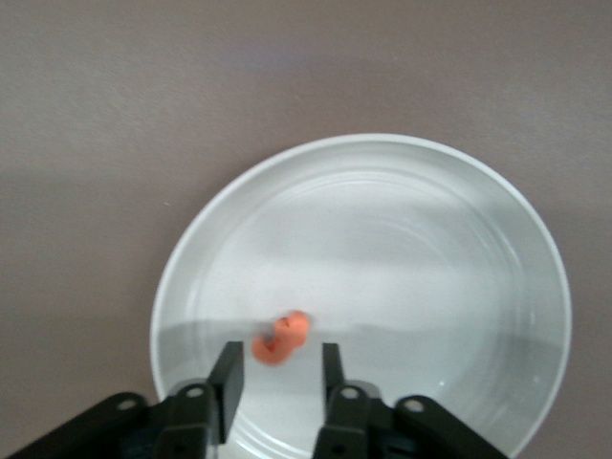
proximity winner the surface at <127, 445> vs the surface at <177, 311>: The surface at <127, 445>
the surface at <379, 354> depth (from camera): 19.4 centimetres
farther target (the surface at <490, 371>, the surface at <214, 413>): The surface at <490, 371>
